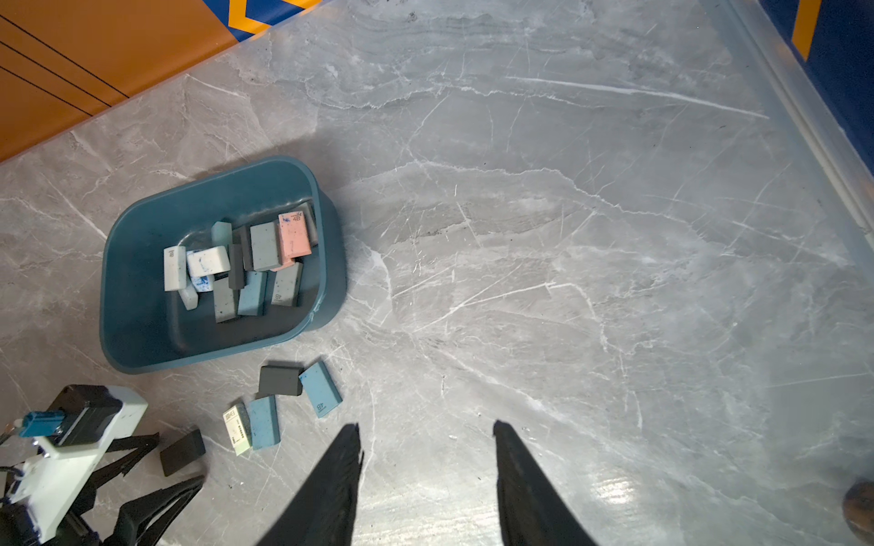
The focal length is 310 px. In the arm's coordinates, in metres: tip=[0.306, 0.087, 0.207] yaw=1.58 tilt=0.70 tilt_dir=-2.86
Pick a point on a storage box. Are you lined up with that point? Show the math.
Storage box: pixel (141, 307)
Going straight down, the gripper lands at: (476, 370)
Error right in the picture ≈ -0.355 m
Error up in the picture ≈ 0.055 m
Picture right, in the arm's axes = (cos(yaw), sin(yaw)) = (cos(1.58), sin(1.58)) = (-0.009, 1.000)
Picture up, in the arm's axes = (-sin(yaw), cos(yaw)) = (-1.000, -0.009)
Move = error right × picture right + error up × picture up = -0.355 × (-0.009, 1.000) + 0.055 × (-1.000, -0.009) = (-0.052, -0.355) m
Target = tip + move = (0.306, 0.087) + (-0.052, -0.355) = (0.254, -0.268) m
Length of the move = √((-0.052)² + (-0.355)²) = 0.359 m
Lined up (within 0.02 m)? 0.359 ≥ 0.02, so no
